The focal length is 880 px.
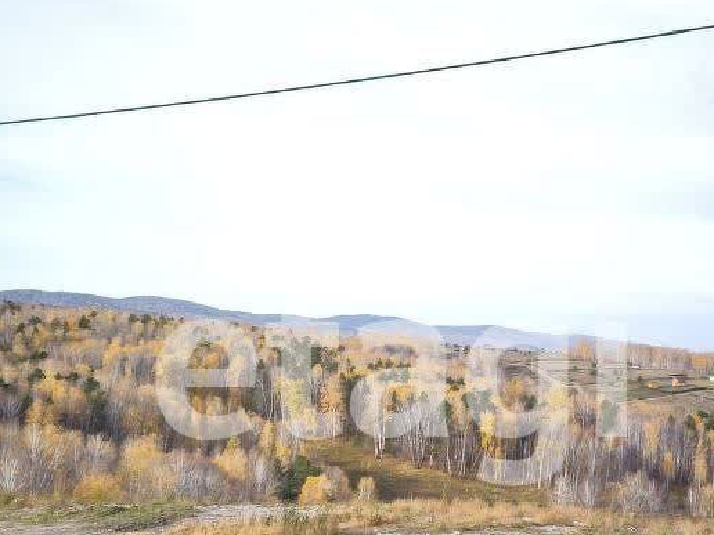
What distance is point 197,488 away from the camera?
5008 cm

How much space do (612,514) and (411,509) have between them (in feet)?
20.3

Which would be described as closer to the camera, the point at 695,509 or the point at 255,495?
the point at 255,495

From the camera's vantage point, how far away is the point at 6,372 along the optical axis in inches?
2587

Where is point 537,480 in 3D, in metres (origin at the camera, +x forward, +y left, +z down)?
(76.43, -16.10, 19.22)

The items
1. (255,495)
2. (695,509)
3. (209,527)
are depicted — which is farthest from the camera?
(695,509)

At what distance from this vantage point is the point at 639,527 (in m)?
24.3

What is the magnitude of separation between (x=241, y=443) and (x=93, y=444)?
1727 cm

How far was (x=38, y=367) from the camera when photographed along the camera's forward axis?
69.9 meters

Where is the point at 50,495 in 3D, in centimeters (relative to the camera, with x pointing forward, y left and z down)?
(2778, 965, 733)

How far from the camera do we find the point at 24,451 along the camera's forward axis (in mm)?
47975

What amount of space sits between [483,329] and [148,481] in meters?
27.4

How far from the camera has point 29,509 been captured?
76.7ft

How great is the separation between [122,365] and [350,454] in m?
20.6

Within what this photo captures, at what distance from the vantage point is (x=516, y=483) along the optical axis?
7406 cm

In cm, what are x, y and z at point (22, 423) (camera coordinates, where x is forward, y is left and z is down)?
(5782, 2171, 1046)

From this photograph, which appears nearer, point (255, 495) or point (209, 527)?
point (209, 527)

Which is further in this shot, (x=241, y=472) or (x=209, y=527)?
(x=241, y=472)

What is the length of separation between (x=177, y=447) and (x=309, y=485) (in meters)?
18.0

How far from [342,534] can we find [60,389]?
1820 inches

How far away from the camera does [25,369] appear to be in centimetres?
6769

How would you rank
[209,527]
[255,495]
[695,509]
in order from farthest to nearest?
[695,509] > [255,495] > [209,527]

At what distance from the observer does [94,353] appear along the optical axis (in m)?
80.0
